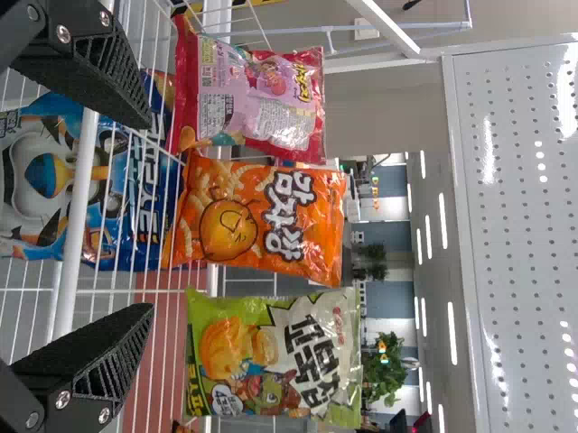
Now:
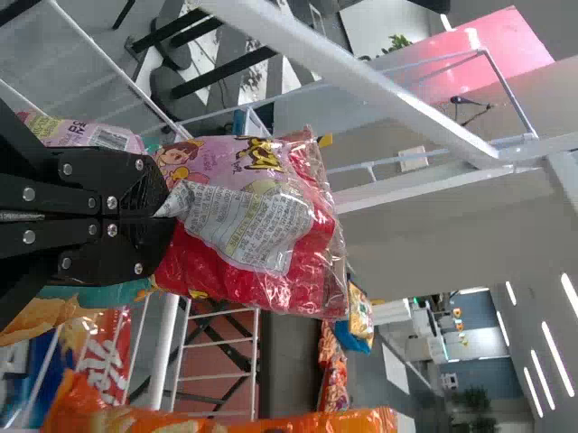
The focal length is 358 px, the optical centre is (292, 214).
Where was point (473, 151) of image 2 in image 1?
[406, 46]
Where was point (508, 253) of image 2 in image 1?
[425, 128]
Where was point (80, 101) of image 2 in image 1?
out of view
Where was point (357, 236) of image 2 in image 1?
hidden
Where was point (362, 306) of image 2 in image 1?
hidden
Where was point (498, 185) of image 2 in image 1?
[432, 67]
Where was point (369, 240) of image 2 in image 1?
hidden
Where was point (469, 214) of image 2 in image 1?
[403, 89]
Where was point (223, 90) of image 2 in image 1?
out of view
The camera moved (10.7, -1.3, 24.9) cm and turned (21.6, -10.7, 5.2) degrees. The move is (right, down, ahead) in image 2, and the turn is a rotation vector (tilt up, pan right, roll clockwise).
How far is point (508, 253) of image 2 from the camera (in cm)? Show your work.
In image 1: (425, 128)
Lens distortion: small
Without the rotation = (425, 128) rotated by (-21.6, 10.7, -5.2) degrees = (501, 248)
Disparity in x = 501 - 508 = -7 px, too small to triangulate
Depth by eye ≈ 154.4 cm
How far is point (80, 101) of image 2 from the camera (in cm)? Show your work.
In image 1: out of view, so can't triangulate
Depth by eye ≈ 144.1 cm
